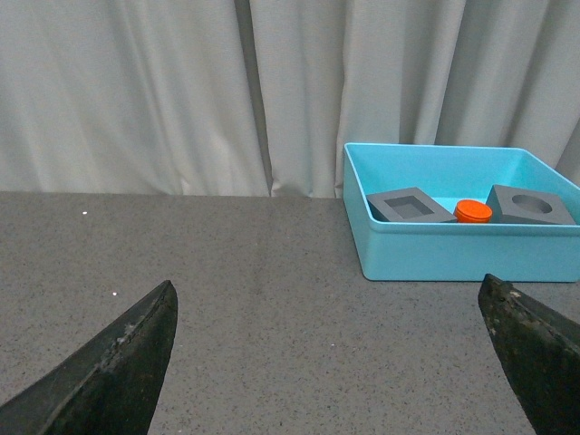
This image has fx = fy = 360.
- the spot at pixel (246, 265) range from camera (mm): 505
- greater camera distance (the spot at pixel (238, 105), the spot at pixel (490, 266)): spot at pixel (238, 105)
- the spot at pixel (419, 89) or the box at (471, 255) farther away: spot at pixel (419, 89)
- lens-to-spot at pixel (183, 188) distance (mm): 660
